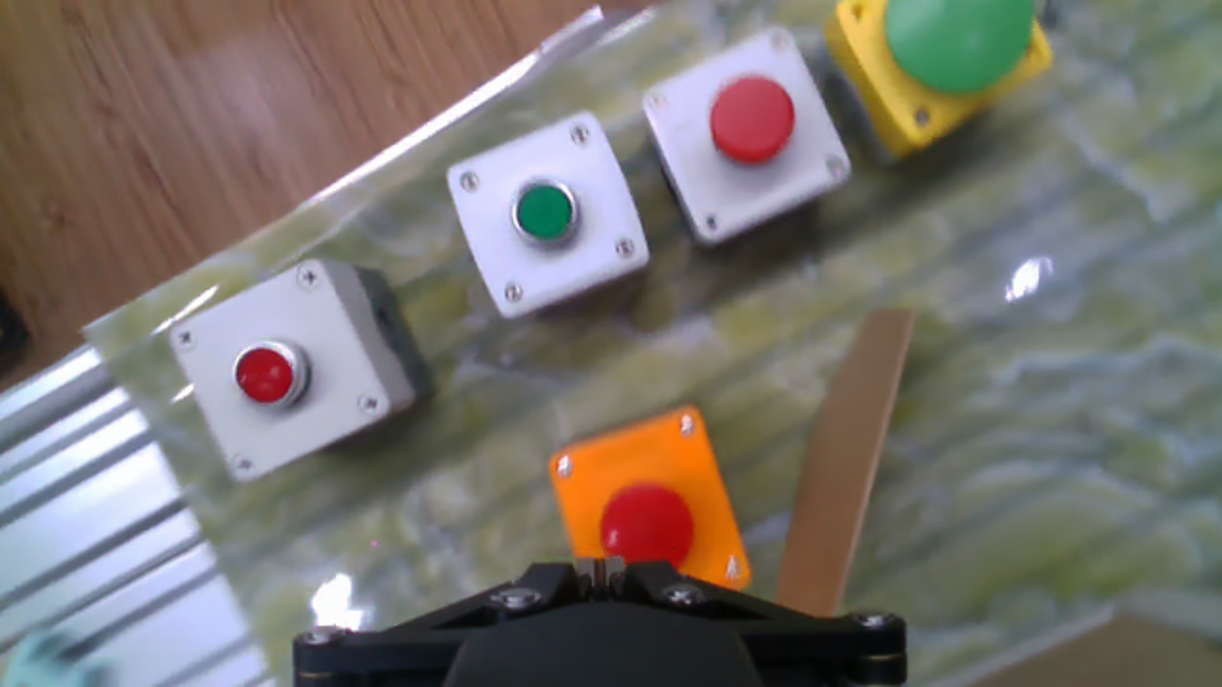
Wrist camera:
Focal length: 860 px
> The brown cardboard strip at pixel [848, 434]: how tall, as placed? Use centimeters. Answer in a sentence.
As it sits, the brown cardboard strip at pixel [848, 434] is 10.8 cm tall.
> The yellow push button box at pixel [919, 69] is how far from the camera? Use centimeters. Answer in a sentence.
The depth at the yellow push button box at pixel [919, 69] is 35.8 cm.
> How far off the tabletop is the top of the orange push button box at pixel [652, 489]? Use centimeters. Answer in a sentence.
The top of the orange push button box at pixel [652, 489] is 8.7 cm above the tabletop.
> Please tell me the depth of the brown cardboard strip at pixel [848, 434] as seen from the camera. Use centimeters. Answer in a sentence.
Looking through the camera, the brown cardboard strip at pixel [848, 434] is about 38.8 cm away.
